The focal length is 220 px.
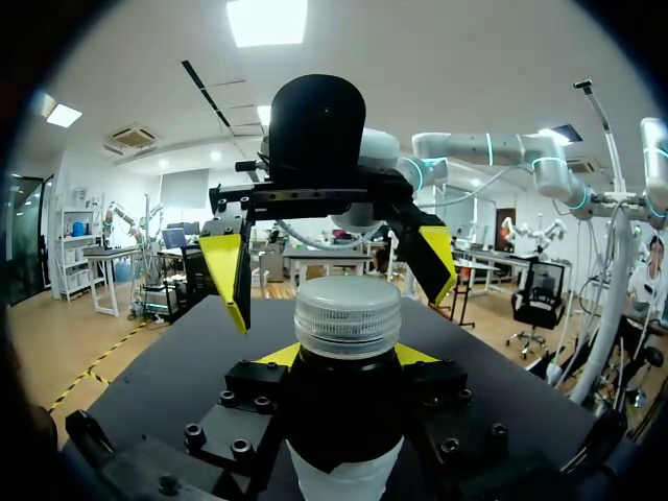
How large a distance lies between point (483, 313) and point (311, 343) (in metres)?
3.481

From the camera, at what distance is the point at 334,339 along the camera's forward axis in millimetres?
72

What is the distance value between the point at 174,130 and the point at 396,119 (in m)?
3.157

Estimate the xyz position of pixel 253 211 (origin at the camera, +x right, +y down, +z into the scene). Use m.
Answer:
(-0.061, -0.033, 0.140)

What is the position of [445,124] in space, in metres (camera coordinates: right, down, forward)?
(1.325, -1.742, 2.263)

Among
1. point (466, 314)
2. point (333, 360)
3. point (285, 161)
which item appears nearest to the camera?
point (333, 360)

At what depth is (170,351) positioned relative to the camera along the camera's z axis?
0.288 m

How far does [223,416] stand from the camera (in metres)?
0.050

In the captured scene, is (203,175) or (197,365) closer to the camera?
(197,365)

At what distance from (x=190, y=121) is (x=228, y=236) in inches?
131.08

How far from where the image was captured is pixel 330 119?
0.442ft

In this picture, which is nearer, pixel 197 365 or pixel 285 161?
pixel 285 161

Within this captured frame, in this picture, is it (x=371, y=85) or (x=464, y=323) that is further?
(x=464, y=323)

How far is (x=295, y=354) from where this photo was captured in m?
0.095

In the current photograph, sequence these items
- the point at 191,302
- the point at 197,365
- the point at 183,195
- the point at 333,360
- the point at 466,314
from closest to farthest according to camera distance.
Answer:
the point at 333,360
the point at 197,365
the point at 191,302
the point at 466,314
the point at 183,195

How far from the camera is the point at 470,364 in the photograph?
0.323 meters

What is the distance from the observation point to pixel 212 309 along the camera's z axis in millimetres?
523

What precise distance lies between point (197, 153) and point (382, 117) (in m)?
3.205

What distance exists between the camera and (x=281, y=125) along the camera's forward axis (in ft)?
0.428

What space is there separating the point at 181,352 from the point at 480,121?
10.583ft

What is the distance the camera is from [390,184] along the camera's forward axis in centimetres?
16.0

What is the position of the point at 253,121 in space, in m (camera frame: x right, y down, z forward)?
(-1.205, -1.846, 2.379)

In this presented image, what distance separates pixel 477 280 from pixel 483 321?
6.848ft
